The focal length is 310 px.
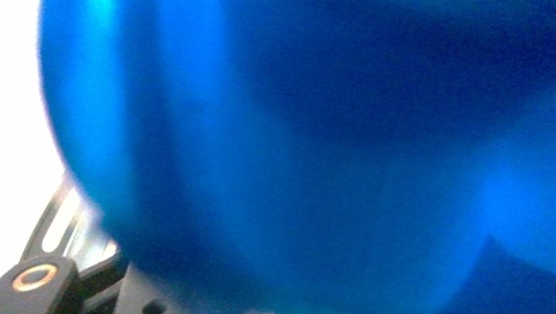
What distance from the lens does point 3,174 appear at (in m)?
0.235

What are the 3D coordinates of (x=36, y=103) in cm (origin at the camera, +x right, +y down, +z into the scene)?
(-21.3, -4.7, 26.2)

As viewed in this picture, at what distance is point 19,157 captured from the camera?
241mm

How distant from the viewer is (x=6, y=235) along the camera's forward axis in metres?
0.215

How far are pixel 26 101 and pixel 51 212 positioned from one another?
134 millimetres

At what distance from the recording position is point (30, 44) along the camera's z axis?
0.291 m

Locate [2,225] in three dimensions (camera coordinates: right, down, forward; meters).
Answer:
(-0.203, 0.050, 0.218)

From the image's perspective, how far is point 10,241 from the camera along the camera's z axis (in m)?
0.213

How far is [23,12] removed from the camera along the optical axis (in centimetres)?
31.0

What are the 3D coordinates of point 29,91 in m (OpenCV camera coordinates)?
(-0.225, -0.059, 0.268)

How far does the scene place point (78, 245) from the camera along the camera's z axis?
0.204 metres

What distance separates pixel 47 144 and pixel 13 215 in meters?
0.059

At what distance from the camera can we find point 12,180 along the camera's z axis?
23.3 centimetres

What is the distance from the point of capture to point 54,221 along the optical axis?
0.657 feet
